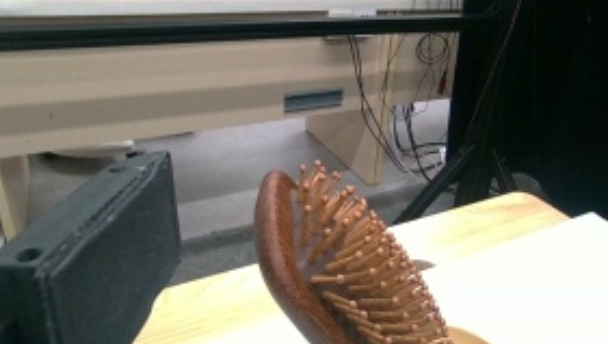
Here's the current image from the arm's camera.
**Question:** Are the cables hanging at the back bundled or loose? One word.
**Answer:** Loose

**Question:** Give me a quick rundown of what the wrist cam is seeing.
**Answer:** A wooden hairbrush with pin bristles is in the foreground, over a light wood tabletop with a white surface on the right. A dark gripper jaw shows at the left edge. Behind it are a beige bench and a black frame.

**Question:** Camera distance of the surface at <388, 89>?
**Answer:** ~163.1 centimeters

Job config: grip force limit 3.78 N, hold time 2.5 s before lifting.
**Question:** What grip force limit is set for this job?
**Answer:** The grip force limit is 3.78 N.

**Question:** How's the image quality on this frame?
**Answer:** It's low-res and a bit soft, with the white surface at lower right looking very bright.

